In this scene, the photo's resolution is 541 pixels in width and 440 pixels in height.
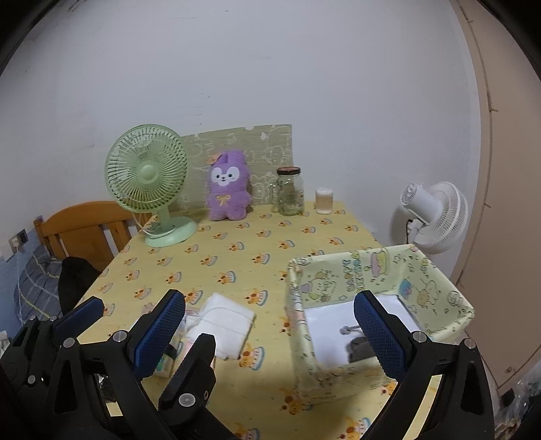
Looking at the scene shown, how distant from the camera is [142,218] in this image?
0.70m

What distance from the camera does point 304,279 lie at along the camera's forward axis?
0.26 m

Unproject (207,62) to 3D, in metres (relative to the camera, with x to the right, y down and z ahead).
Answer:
(-0.202, -0.564, 0.495)

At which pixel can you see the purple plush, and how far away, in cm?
(228, 186), 59.7 cm

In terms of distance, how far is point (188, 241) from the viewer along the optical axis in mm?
528

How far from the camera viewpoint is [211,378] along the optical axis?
0.258ft

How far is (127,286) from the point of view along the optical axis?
365 mm

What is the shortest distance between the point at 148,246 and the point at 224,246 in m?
0.23

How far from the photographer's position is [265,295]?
338 millimetres

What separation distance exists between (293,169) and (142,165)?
0.40 metres

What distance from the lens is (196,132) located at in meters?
0.61

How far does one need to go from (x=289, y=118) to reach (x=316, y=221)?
1.136 feet

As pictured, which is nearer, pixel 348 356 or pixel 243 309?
pixel 348 356

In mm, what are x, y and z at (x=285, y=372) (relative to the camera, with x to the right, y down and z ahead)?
(20, 167, 209)

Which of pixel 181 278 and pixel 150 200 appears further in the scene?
pixel 150 200

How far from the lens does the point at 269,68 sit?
1.712 feet

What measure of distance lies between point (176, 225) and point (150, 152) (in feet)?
0.80

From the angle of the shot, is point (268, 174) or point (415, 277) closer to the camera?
point (415, 277)

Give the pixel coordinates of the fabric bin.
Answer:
[379, 298]
